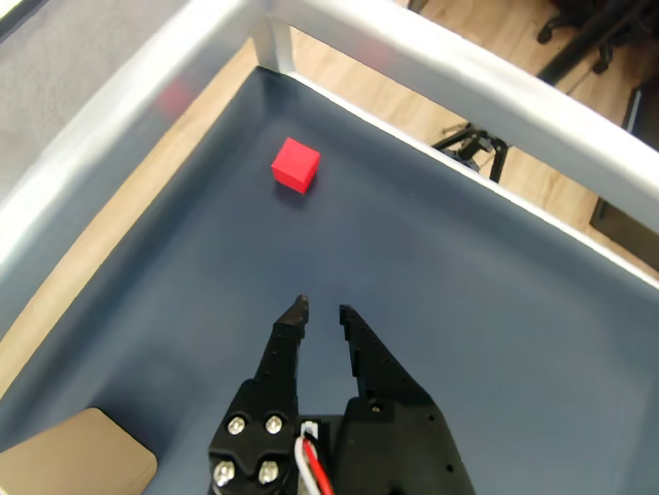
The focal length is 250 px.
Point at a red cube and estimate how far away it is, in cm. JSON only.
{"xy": [296, 162], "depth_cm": 22.3}
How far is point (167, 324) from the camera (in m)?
0.216
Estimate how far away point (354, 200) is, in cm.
23.5
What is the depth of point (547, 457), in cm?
22.3
